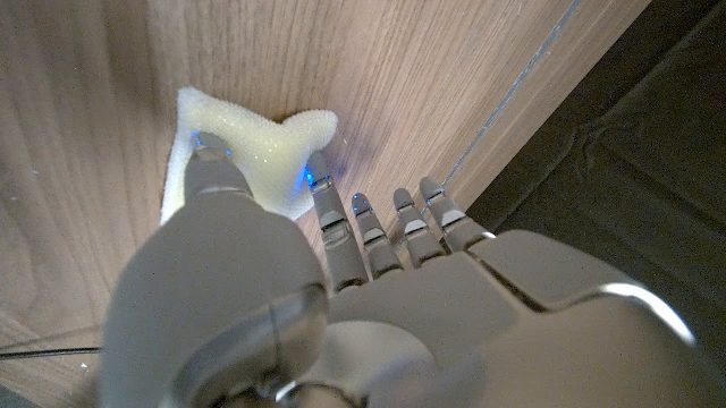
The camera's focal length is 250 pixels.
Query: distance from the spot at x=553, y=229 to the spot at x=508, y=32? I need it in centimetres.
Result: 44.3
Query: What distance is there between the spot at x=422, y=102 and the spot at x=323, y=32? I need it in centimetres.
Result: 11.9
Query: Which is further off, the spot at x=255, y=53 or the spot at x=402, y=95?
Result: spot at x=402, y=95
